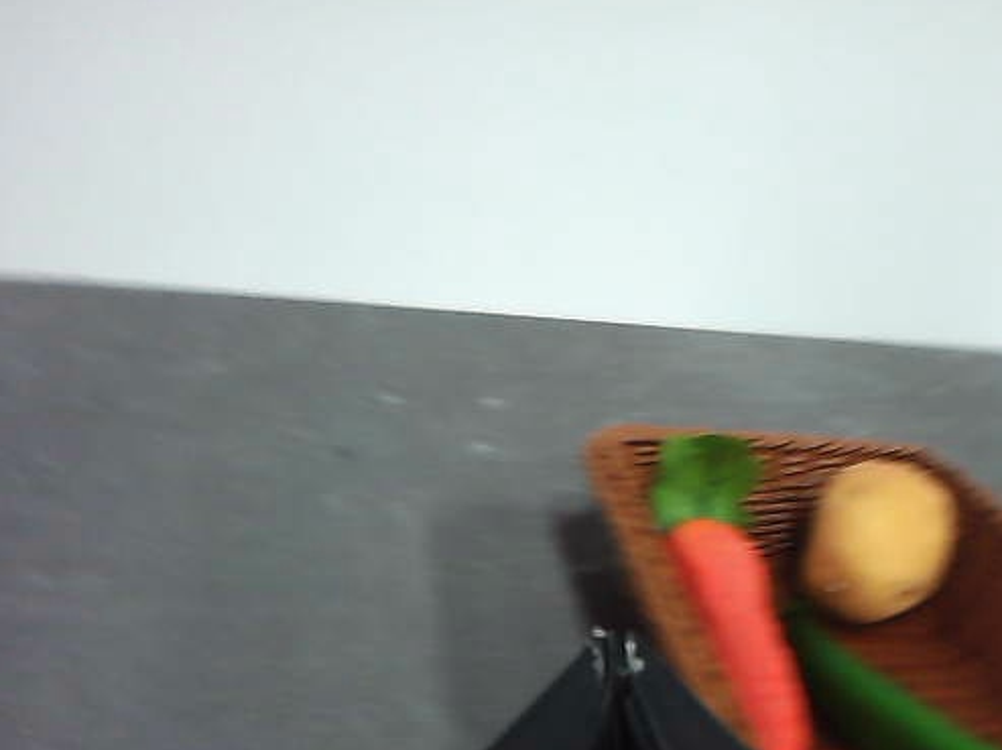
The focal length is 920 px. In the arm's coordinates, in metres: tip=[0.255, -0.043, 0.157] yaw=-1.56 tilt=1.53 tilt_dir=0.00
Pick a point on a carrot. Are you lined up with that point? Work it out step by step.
Carrot: pixel (744, 631)
Going straight down, the gripper lands: below the image
Gap right in the image ~ 0.068 m
Gap up in the image ~ 0.181 m
Image right, in the arm's axes = (cos(yaw), sin(yaw)) = (cos(-1.56), sin(-1.56)) = (0.011, -1.000)
Image up, in the arm's axes = (-sin(yaw), cos(yaw)) = (1.000, 0.011)
Move = gap right * image right + gap up * image up = 0.068 * (0.011, -1.000) + 0.181 * (1.000, 0.011) = (0.182, -0.066) m
Target = tip + move = (0.255, -0.043) + (0.182, -0.066) = (0.437, -0.109) m
Distance to move = sqrt(0.182**2 + (-0.066)**2) = 0.194 m
Lined up (within 0.02 m)? 0.194 >= 0.02, so no
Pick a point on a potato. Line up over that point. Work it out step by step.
Potato: pixel (879, 539)
Going straight down, the gripper lands: below the image
Gap right in the image ~ 0.125 m
Gap up in the image ~ 0.231 m
Image right, in the arm's axes = (cos(yaw), sin(yaw)) = (cos(-1.56), sin(-1.56)) = (0.011, -1.000)
Image up, in the arm's axes = (-sin(yaw), cos(yaw)) = (1.000, 0.011)
Move = gap right * image right + gap up * image up = 0.125 * (0.011, -1.000) + 0.231 * (1.000, 0.011) = (0.232, -0.122) m
Target = tip + move = (0.255, -0.043) + (0.232, -0.122) = (0.487, -0.165) m
Distance to move = sqrt(0.232**2 + (-0.122)**2) = 0.262 m
Lined up before the move (within 0.02 m)? 0.262 >= 0.02, so no
